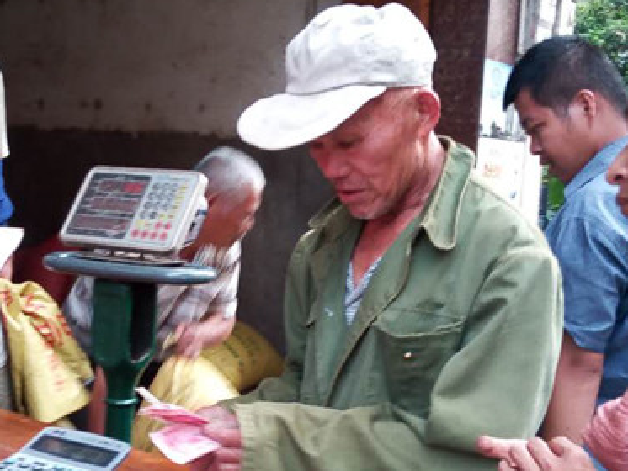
Q: For this photo, is the white baseball cap or point x=574, y=138 closer to the camera?
A: The white baseball cap.
Q: Going by depth from the camera, is point x=85, y=212 the nearer one relative to the yellow woven sack at x=211, y=377? (yes/no)
A: Yes.
Q: how far away is the white baseball cap at x=340, y=73 from the yellow woven sack at x=211, y=377
In cm, please. Roughly is fine.
A: 100 centimetres.
Q: distance camera point x=544, y=73
In cm, please. Roughly is fine.
A: 228 centimetres.
